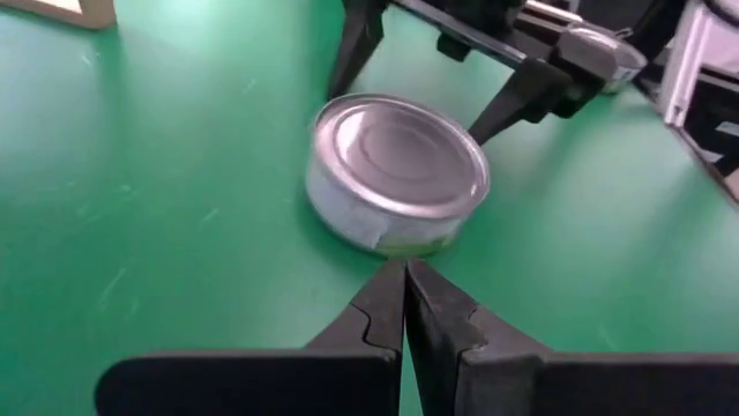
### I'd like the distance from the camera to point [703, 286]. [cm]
21.6 centimetres

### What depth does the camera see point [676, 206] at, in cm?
27.1 centimetres

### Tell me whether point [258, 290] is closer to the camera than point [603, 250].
yep

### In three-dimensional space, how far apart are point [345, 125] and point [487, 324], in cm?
12.2 centimetres

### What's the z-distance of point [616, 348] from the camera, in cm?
16.9 centimetres

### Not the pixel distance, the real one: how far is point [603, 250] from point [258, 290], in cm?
19.1 centimetres

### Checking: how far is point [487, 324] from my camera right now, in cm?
6.6 centimetres

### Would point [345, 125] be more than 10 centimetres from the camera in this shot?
yep

